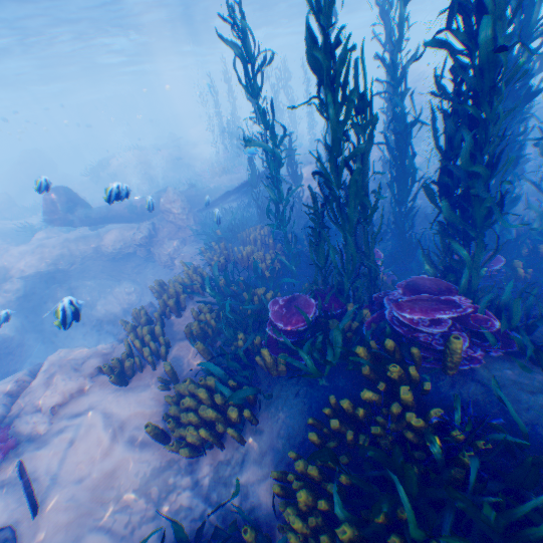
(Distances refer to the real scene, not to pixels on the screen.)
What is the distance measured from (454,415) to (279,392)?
2582mm

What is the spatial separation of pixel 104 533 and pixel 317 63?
7444 millimetres

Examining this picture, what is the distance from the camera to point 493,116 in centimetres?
457

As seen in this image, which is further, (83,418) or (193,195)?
(193,195)

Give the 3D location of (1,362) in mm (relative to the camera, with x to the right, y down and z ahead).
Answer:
(-10279, 3452, 11772)

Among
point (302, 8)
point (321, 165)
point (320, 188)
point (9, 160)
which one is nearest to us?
point (321, 165)

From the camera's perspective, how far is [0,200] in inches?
1008

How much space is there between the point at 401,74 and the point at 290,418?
25.4 feet

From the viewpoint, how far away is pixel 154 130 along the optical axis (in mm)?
51829

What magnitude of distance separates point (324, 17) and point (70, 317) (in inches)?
255

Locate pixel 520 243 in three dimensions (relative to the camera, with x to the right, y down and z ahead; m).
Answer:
(5.82, -0.68, 7.89)

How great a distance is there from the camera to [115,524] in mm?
4876

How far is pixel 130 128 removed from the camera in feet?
167

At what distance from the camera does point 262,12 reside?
29.4 metres

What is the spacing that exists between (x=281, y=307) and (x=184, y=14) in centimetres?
2929

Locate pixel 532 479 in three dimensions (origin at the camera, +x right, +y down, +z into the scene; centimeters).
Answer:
(260, 207, 346)

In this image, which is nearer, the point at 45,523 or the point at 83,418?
the point at 45,523

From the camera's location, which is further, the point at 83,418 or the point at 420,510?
the point at 83,418

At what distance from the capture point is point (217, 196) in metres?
18.4

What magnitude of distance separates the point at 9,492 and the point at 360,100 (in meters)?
8.53

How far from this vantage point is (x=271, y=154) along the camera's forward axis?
7157mm

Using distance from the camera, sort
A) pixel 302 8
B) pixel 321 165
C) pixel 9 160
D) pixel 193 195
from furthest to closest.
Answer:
pixel 9 160 > pixel 302 8 > pixel 193 195 > pixel 321 165

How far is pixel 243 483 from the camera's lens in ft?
16.3
